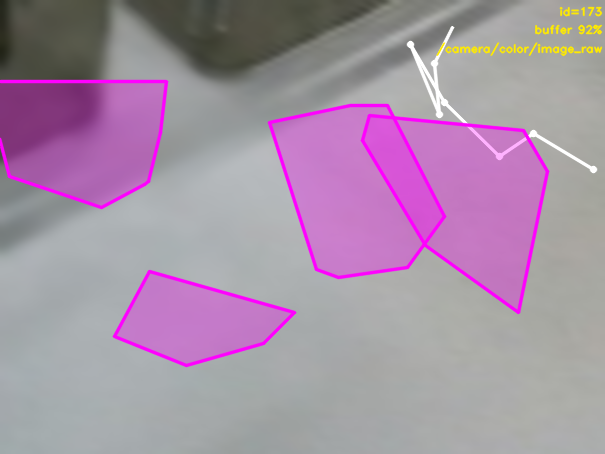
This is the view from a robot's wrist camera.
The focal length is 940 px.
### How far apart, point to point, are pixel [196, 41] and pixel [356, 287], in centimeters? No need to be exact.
9 cm

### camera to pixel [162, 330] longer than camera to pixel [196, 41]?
no

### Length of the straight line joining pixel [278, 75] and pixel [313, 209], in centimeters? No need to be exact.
5 cm

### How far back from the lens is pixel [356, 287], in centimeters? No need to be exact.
23 cm

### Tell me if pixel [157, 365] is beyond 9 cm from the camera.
yes

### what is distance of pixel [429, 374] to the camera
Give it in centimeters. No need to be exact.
22 cm

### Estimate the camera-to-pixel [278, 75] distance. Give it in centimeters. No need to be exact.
28 cm

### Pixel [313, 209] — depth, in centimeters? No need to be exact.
25 cm

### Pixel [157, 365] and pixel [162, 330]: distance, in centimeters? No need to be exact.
1 cm

